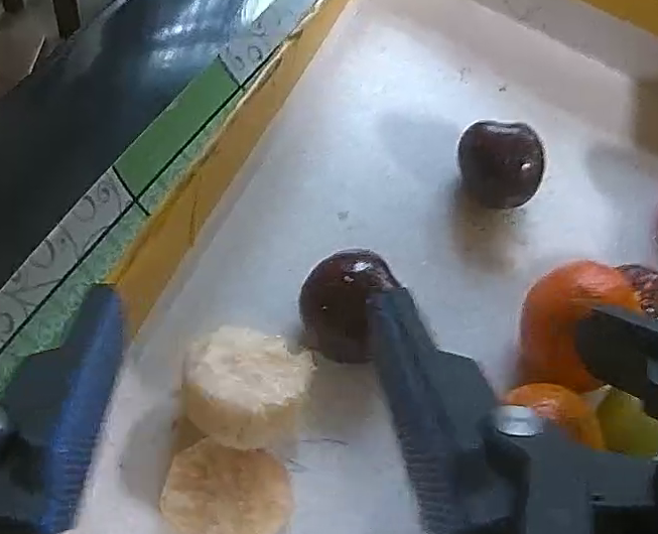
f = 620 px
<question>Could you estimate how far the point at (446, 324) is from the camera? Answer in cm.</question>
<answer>18.2 cm or so.</answer>
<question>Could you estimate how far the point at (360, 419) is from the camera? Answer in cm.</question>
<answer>16.5 cm or so.</answer>
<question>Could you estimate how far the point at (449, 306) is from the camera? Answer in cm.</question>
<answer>18.5 cm or so.</answer>
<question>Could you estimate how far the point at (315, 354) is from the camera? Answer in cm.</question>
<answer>17.1 cm or so.</answer>
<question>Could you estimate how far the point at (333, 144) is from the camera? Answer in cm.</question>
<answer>20.4 cm or so.</answer>
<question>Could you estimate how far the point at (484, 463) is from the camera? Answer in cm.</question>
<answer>8.2 cm or so.</answer>
